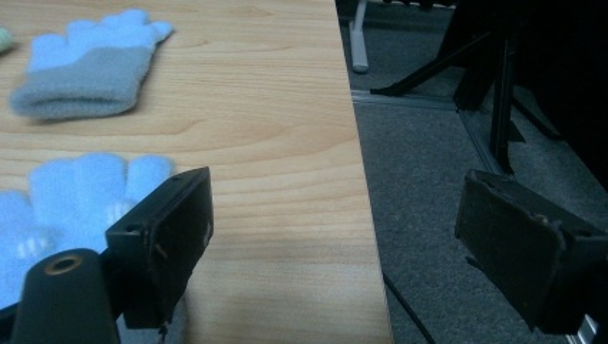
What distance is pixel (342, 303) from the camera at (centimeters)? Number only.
11.7
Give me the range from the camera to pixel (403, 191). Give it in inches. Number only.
38.4
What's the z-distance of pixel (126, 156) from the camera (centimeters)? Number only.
15.7
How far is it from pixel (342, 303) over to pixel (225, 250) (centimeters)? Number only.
5.0
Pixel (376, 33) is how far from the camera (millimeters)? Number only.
1687
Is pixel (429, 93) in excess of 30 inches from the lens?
yes
